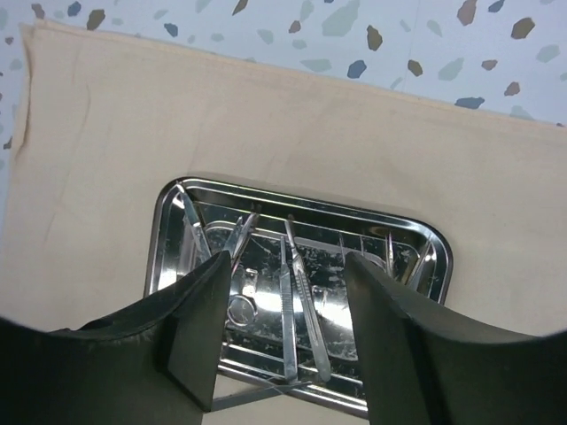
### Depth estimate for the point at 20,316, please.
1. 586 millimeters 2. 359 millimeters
2

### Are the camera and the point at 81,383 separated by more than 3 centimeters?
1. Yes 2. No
1

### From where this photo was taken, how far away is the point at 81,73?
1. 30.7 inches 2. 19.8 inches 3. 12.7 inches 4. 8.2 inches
3

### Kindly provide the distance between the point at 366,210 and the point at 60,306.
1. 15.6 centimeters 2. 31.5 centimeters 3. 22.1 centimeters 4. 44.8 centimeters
2

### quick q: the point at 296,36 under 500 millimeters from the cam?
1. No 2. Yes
2

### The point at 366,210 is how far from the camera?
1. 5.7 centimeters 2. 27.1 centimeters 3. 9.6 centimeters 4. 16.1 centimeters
2

